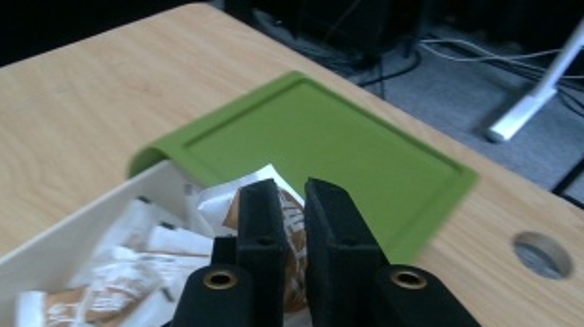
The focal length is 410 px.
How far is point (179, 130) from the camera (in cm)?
23.1
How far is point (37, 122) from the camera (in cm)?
41.8
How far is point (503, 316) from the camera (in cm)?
31.3
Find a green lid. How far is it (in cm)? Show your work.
Position in the image: (292, 126)
Opposite edges: (200, 118), (454, 203)
Span in the image = √((454 - 200)² + (203 - 118)²) = 268 px
True span ≈ 14.7 cm
Depth = focal length × true span / span in the image = 410 × 14.7 / 268 = 22.5 cm
